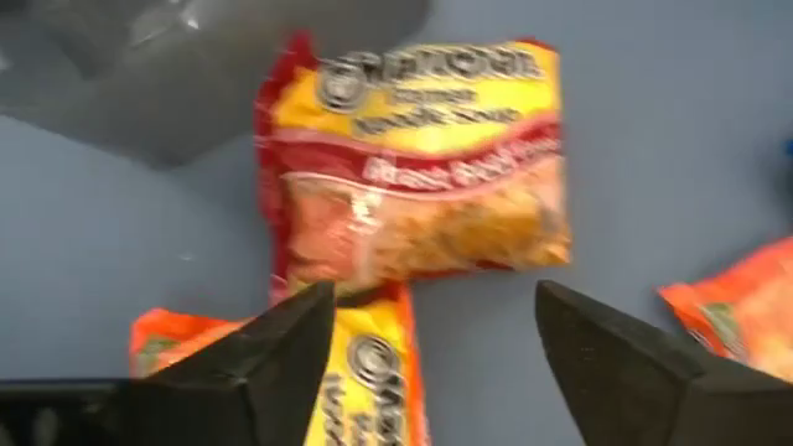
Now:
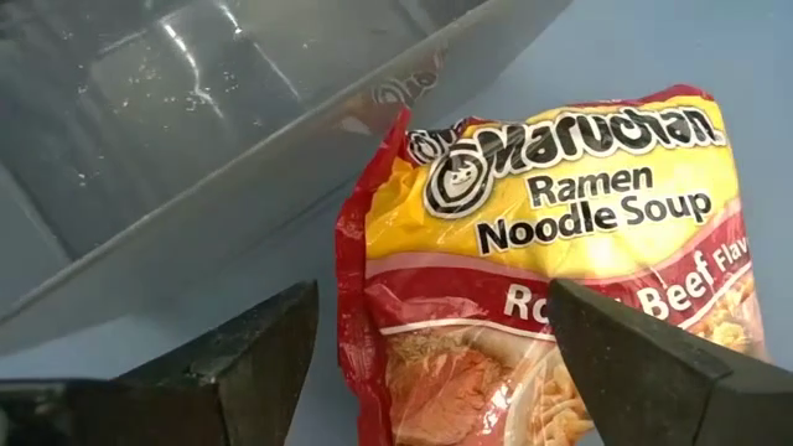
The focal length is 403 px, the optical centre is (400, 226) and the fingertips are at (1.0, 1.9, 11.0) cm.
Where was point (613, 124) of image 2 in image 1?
[459, 59]
